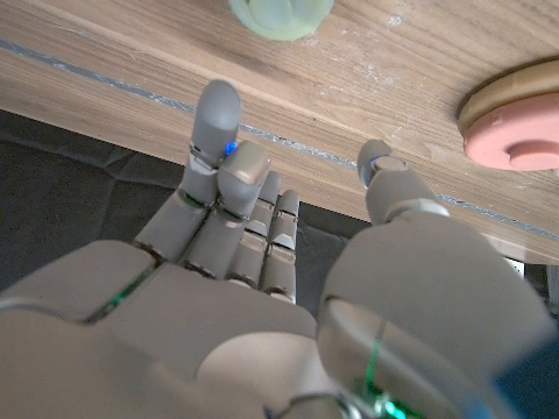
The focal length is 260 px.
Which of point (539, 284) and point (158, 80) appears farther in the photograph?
point (539, 284)

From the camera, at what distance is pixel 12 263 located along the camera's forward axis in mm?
423

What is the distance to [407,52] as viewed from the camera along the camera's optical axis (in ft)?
0.60

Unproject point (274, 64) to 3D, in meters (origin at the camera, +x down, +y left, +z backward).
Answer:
(-0.109, 0.005, -0.216)

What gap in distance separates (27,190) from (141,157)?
0.20m

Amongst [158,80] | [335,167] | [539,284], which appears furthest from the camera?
[539,284]

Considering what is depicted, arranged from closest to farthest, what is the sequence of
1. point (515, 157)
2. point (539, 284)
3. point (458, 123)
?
1. point (515, 157)
2. point (458, 123)
3. point (539, 284)

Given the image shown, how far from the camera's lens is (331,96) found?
240 mm

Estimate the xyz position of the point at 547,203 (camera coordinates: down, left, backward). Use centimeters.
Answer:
(-0.7, -34.4, -36.0)

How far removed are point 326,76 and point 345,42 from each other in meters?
0.04

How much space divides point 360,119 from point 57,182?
0.53m

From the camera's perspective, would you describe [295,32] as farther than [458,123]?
No

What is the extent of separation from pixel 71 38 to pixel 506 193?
0.52m

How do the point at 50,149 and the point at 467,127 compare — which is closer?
the point at 467,127

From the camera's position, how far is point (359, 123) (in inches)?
10.70

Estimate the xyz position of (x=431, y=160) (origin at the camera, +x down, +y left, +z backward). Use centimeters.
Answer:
(-5.2, -17.4, -31.4)

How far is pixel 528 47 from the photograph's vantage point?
0.546 ft

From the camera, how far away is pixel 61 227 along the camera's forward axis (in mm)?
453

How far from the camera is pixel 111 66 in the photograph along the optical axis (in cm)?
26.0

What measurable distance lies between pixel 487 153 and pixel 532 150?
0.03 metres

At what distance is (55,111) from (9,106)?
0.335ft

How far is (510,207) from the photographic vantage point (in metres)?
0.40

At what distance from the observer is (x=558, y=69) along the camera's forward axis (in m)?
0.17
